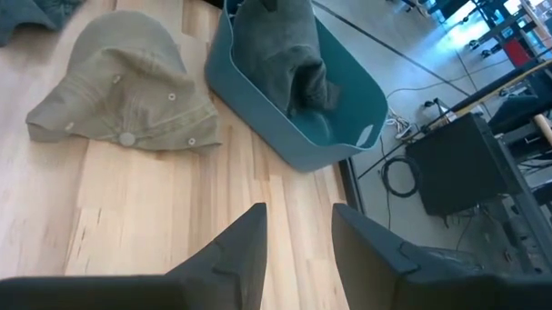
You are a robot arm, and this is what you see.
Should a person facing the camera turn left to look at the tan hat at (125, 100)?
No.

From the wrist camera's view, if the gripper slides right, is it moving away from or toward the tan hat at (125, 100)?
Away from.

